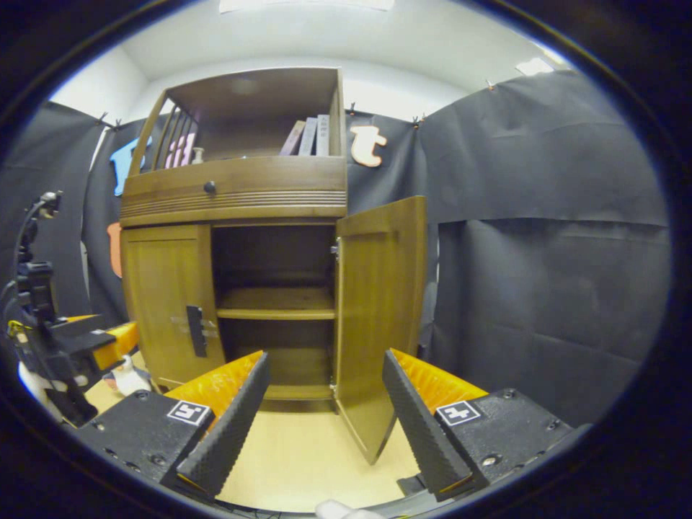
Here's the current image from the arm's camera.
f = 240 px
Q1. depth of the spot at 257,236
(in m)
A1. 0.762

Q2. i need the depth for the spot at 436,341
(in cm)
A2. 106.3

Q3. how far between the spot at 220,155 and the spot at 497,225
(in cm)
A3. 110.1

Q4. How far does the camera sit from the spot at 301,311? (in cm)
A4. 49.2

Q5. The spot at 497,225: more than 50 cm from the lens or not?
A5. Yep

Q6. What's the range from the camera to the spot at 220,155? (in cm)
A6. 73.5

